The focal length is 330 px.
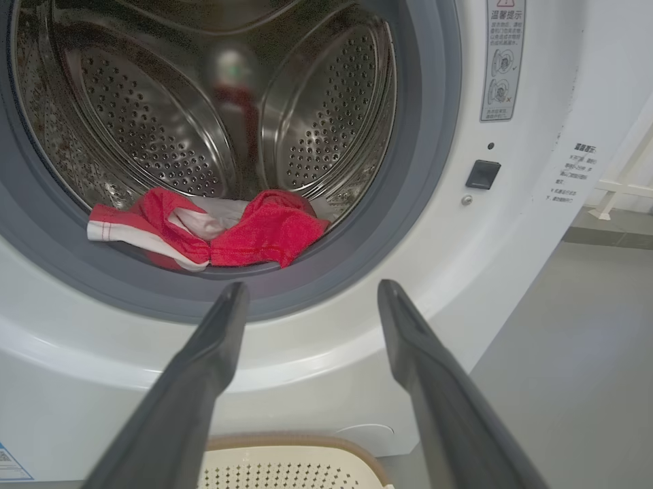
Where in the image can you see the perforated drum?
[182, 102]

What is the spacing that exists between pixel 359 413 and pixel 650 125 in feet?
5.16

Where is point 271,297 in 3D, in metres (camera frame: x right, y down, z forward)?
(-0.049, 0.047, 0.293)

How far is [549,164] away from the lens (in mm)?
246

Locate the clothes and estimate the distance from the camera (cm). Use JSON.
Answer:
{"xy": [210, 235], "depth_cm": 32.7}

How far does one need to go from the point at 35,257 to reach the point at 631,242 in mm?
1806

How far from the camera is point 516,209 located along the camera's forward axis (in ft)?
0.88

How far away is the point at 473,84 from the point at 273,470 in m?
0.45

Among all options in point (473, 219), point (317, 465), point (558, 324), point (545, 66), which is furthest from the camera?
point (558, 324)

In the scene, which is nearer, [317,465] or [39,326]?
[39,326]

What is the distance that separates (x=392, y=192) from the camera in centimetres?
26.1

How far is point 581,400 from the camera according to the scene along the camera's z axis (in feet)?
2.21

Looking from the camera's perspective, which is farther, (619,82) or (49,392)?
(49,392)

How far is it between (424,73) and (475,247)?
0.512 ft

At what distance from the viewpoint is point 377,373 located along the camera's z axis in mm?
359

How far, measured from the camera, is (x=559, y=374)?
723 mm

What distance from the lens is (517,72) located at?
219mm

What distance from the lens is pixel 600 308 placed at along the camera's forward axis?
95.1 cm

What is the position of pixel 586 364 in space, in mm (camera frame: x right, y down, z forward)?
(588, 272, 763)
